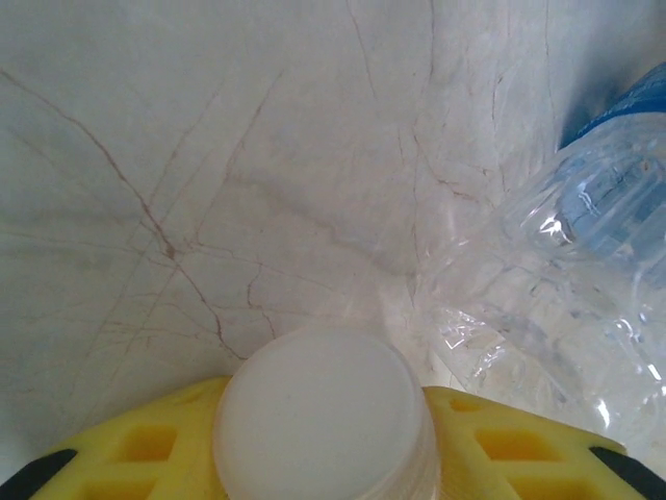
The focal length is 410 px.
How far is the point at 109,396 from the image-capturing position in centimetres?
7.8

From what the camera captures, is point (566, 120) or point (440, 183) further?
point (566, 120)

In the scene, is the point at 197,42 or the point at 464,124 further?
the point at 464,124

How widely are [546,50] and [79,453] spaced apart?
0.138 metres

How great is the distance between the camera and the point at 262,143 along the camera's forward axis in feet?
0.243

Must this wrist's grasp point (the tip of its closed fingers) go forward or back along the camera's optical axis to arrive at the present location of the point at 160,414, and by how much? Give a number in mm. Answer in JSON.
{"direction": "back", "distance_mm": 18}

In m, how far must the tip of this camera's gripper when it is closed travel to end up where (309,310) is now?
0.022

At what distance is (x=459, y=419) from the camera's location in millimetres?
71

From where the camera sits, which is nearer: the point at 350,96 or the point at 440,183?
the point at 350,96

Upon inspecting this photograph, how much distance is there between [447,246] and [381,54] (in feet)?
0.198

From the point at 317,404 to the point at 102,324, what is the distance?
1.58 inches

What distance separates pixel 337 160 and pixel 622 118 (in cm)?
8.7

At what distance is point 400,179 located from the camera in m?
0.098

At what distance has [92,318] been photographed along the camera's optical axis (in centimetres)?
7.0

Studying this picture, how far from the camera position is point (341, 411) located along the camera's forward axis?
70 mm

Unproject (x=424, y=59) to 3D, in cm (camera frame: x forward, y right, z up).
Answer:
(8.7, 2.1, 4.1)

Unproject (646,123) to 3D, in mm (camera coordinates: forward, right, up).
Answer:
(107, 84, 34)

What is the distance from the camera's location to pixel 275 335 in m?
0.096

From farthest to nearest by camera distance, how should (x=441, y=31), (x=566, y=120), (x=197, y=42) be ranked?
1. (x=566, y=120)
2. (x=441, y=31)
3. (x=197, y=42)

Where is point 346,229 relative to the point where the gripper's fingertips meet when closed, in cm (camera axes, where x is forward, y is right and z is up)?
(0.2, 0.4, 4.0)

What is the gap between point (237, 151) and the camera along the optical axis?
0.236 feet

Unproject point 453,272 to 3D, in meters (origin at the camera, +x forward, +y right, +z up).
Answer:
(0.126, 0.039, -0.006)

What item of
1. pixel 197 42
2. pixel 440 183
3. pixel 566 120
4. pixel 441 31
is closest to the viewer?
pixel 197 42

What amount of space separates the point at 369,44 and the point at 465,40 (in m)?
0.028

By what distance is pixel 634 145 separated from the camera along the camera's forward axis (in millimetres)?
110

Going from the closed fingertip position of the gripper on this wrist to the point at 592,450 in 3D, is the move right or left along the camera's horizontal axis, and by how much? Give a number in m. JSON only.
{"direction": "right", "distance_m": 0.039}
